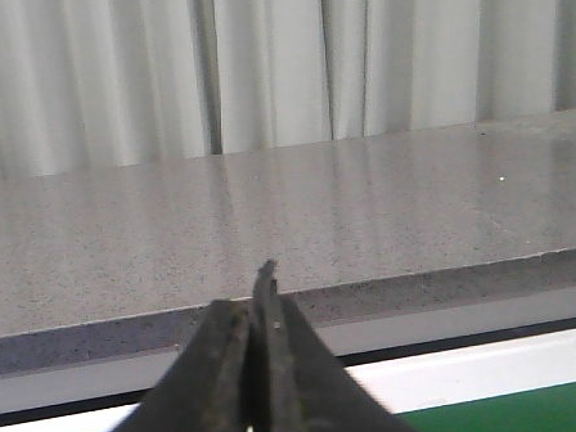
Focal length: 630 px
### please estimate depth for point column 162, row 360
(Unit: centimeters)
Roughly 62.4 centimeters from the viewpoint.

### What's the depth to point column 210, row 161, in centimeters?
Its depth is about 118.4 centimeters.

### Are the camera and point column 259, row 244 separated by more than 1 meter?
no

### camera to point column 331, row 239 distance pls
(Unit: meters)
Depth: 0.751 meters.

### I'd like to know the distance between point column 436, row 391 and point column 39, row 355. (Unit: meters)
Around 0.380 meters, point to point.

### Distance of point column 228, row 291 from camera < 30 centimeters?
no

